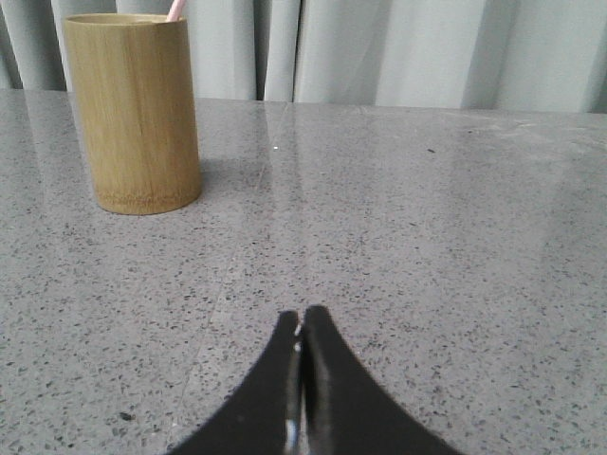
Input: Specify the displacement of the fingertips to the tan bamboo cup seen at (x=129, y=59), resolved along the gripper's left-right, up-down and forward-back axes. In mm, please. Roughly is fine. Tell me briefly.
Output: Head 109 millimetres to the left, 60 millimetres up and 203 millimetres forward.
